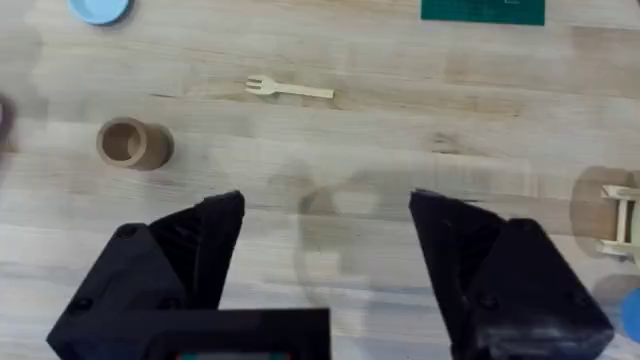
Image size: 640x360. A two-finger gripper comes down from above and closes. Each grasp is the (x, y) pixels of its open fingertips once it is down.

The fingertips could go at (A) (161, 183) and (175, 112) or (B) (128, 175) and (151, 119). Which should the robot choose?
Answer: B

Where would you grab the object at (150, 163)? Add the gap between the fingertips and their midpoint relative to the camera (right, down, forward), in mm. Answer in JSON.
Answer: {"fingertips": [[125, 176], [144, 114]], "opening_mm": 78, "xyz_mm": [-227, -35, 439]}

